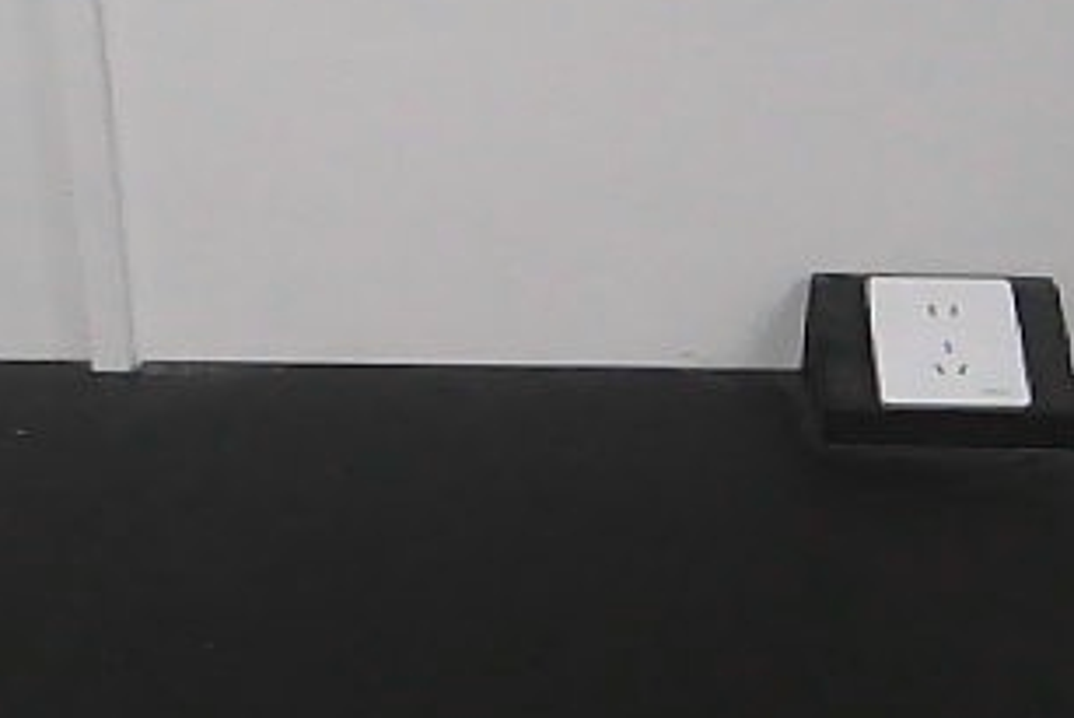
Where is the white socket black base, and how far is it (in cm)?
(970, 362), 99.6 cm
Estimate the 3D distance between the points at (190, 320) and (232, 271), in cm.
4.4
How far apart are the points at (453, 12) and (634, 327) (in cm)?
22.9
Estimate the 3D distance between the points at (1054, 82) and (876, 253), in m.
0.14
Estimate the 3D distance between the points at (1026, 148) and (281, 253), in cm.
45.1
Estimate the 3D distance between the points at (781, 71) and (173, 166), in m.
0.37
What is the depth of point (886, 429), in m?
0.99
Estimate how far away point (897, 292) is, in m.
1.02
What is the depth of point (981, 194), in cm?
103.0
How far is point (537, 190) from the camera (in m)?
1.04
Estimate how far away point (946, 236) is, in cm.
103.6
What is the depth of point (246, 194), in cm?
104.4
